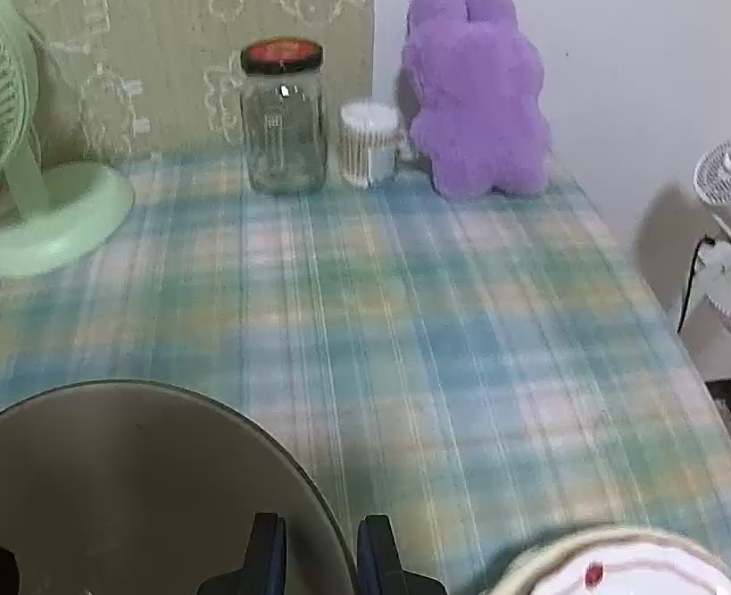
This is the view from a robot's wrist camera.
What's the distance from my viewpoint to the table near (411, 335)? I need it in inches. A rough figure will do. 16 inches
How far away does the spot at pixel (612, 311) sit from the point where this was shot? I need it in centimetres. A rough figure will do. 43 centimetres
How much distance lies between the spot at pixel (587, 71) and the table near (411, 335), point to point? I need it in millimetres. 420 millimetres
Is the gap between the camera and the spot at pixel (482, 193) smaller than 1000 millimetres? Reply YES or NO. YES
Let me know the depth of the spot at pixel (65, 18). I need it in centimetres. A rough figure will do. 44 centimetres
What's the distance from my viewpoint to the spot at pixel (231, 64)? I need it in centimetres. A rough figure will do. 52 centimetres
